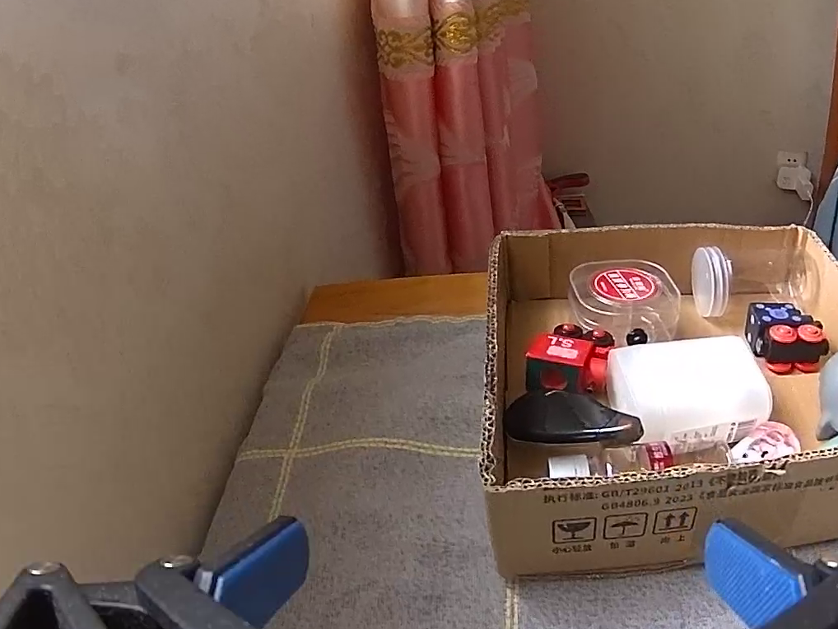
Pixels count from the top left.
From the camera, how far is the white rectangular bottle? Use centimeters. About 31.3 cm.
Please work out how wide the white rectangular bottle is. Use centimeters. About 8.8 cm.
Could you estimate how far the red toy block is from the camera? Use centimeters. About 36.8 cm.
